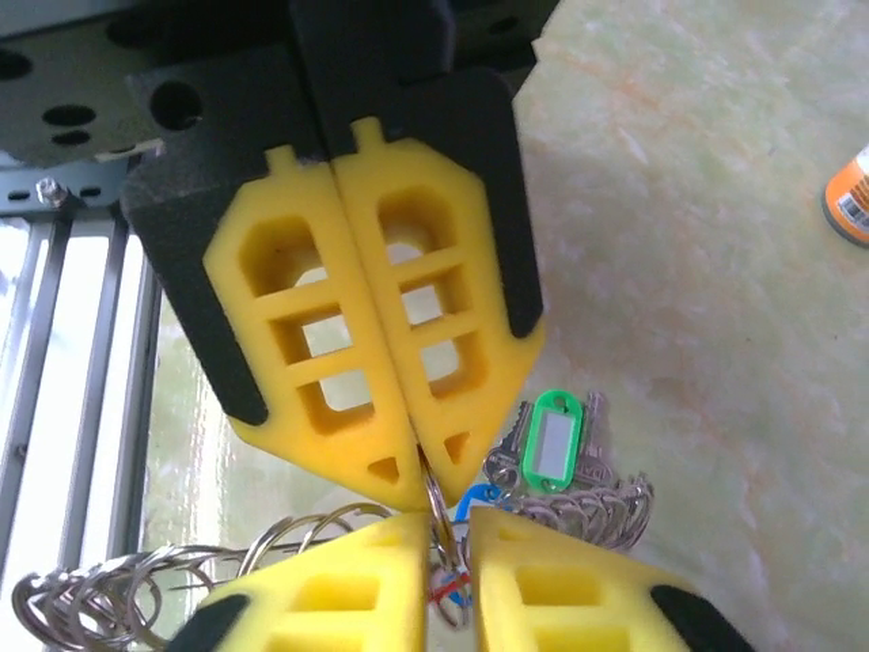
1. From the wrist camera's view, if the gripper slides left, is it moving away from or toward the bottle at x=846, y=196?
away from
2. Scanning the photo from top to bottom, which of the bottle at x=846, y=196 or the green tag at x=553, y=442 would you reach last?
the green tag
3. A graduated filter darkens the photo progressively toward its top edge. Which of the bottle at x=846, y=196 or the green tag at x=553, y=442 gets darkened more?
the bottle
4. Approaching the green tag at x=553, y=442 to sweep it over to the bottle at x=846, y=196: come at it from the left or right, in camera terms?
left
